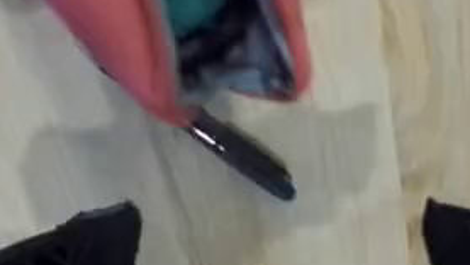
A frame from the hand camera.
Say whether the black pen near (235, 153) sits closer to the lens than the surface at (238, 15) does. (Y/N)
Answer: N
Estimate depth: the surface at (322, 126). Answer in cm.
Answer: 35 cm
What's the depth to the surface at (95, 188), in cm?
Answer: 34 cm
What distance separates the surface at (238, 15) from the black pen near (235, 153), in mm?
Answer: 83 mm
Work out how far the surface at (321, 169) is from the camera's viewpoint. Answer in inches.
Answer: 14 in
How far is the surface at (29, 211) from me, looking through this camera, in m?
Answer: 0.33 m
